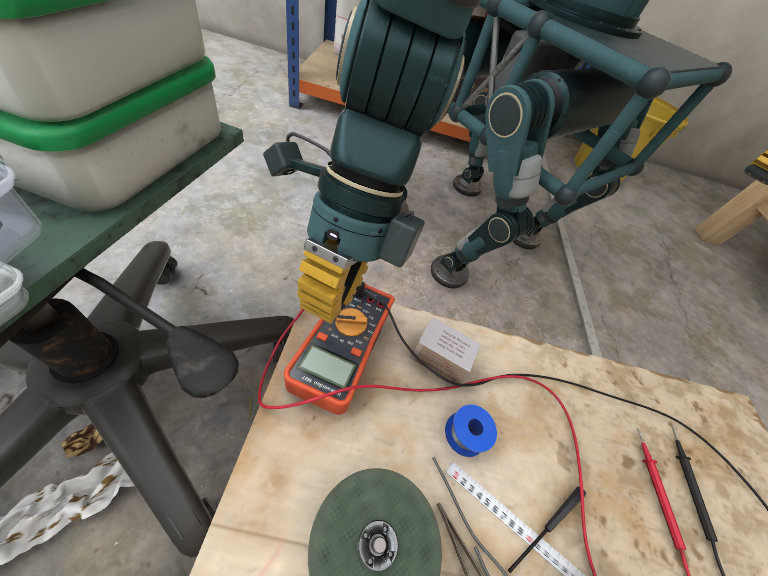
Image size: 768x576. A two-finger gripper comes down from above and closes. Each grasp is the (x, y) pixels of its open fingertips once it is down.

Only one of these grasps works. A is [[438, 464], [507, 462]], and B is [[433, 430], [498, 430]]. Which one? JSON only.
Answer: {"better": "B", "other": "slips"}

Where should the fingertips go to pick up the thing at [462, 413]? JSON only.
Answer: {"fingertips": [[450, 404], [486, 463]]}

